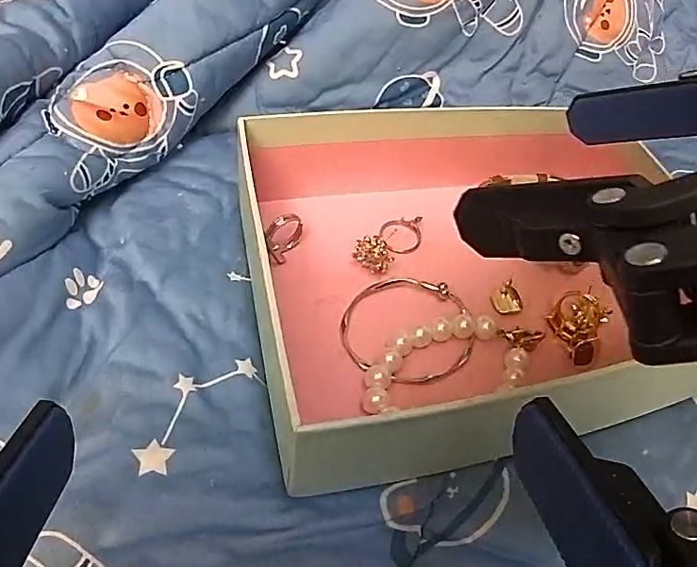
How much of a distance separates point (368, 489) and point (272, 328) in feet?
0.207

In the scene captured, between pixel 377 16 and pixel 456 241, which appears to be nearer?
pixel 456 241

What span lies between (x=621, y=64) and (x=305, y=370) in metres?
0.322

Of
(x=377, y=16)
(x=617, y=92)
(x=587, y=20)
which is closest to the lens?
(x=617, y=92)

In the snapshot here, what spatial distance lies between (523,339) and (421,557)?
0.335ft

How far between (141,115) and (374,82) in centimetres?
14.3

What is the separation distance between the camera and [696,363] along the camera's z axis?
0.188 m

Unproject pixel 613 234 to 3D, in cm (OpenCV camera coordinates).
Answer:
(5.1, -0.9, 10.2)

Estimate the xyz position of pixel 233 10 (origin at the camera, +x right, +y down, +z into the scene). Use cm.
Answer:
(-5.6, -13.7, 26.5)

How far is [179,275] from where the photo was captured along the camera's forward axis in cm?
23.0

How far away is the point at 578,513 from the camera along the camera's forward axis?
8.7 cm

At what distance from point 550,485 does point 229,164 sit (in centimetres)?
22.9

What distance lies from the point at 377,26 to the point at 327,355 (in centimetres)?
19.6

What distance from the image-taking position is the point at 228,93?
0.307 metres

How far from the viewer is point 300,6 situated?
0.301m

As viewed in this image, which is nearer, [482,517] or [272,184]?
[482,517]

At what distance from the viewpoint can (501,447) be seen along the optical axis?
18.8 centimetres

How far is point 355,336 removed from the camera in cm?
22.7

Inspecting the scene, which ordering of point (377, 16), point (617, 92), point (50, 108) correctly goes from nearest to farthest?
point (617, 92) → point (50, 108) → point (377, 16)

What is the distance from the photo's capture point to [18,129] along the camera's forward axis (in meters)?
0.221

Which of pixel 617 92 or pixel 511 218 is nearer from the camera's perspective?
pixel 511 218

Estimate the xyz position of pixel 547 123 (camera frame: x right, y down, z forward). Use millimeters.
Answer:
(104, -81, 279)

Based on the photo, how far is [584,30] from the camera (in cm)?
35.0
